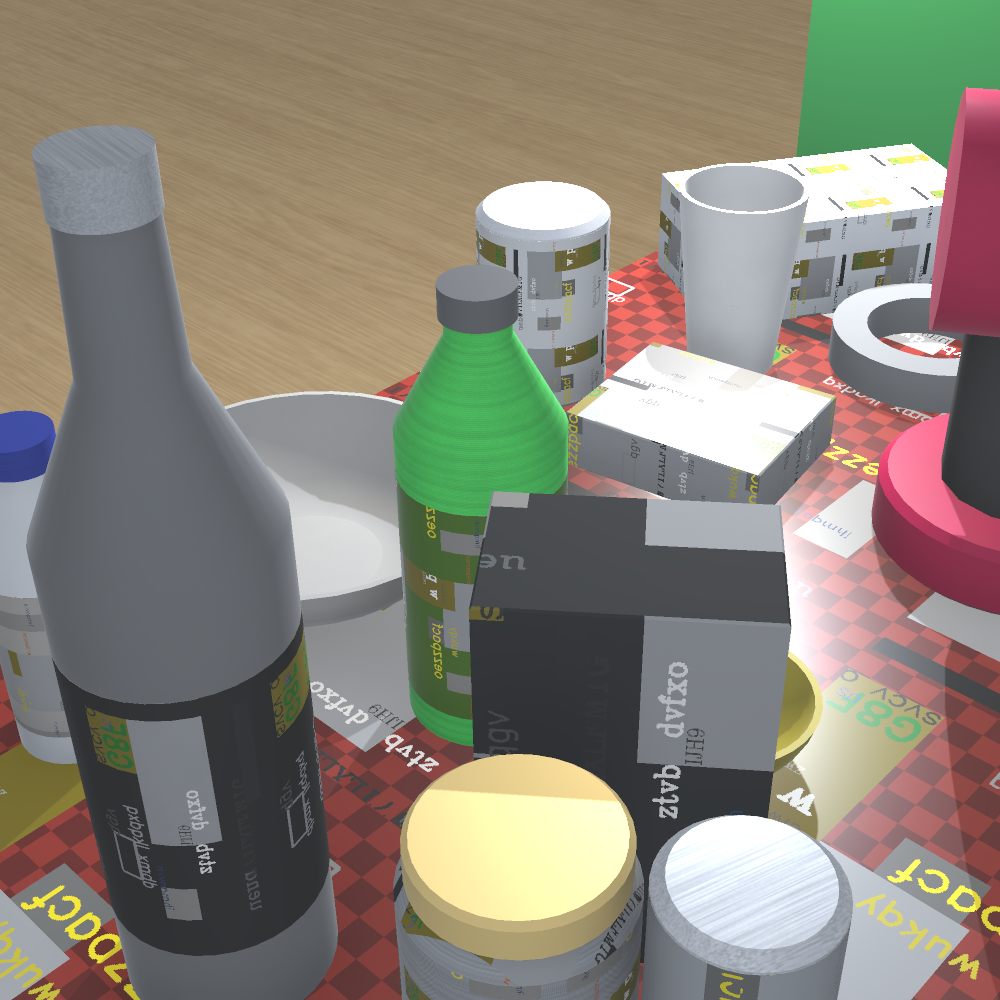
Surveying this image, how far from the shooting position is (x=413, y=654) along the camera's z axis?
0.62 m

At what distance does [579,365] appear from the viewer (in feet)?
2.73

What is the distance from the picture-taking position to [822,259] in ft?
3.00

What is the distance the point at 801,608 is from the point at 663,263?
1.186ft

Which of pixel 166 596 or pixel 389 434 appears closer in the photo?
pixel 166 596

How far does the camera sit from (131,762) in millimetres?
438

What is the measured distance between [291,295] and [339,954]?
7.537ft

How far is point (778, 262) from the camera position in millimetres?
826

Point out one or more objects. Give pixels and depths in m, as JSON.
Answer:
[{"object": "bottle", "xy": [453, 471], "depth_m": 0.545}, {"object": "cup", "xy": [739, 259], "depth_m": 0.819}]

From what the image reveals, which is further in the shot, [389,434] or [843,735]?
[389,434]

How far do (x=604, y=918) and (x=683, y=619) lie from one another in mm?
93

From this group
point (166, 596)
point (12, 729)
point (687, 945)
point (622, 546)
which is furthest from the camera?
point (12, 729)

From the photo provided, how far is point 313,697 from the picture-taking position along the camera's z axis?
0.65 m

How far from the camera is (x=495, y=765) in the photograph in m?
0.43

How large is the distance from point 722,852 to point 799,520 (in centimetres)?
37.8

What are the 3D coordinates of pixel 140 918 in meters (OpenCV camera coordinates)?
(-0.117, 0.136, 0.483)

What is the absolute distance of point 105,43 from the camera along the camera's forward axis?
4008 millimetres

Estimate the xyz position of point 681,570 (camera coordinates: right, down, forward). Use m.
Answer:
(0.056, 0.022, 0.459)
